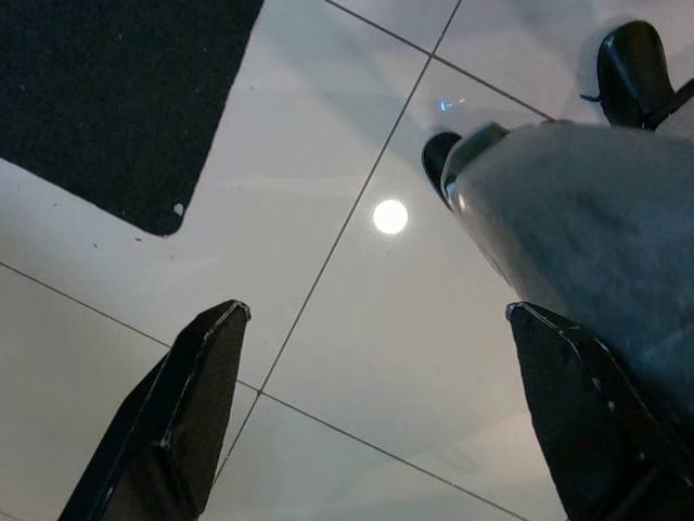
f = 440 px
**Question:** What depth would a depth sensor at the camera report for the spot at pixel 663,472, in inches?
**Answer:** 2.4 in

**Question:** is the spot at pixel 187,254 closer than 20 in to the camera
**Answer:** no

**Question:** Please compute the straight-line distance between the spot at pixel 187,254 and the spot at pixel 316,302. Measure in inches.
**Answer:** 8.3 in

**Question:** Guess how far the spot at pixel 256,165 is from the lens. Measure in inches.
**Answer:** 24.4 in

**Question:** Tell me: the spot at pixel 664,104 or the spot at pixel 316,302, which is nearer the camera?
**Answer:** the spot at pixel 664,104

**Question:** Camera-to-spot at pixel 521,50 range, in inches?
**Answer:** 21.5 in

**Question:** Give me the depth of the spot at pixel 127,87. Measure in inches.
**Answer:** 23.8 in

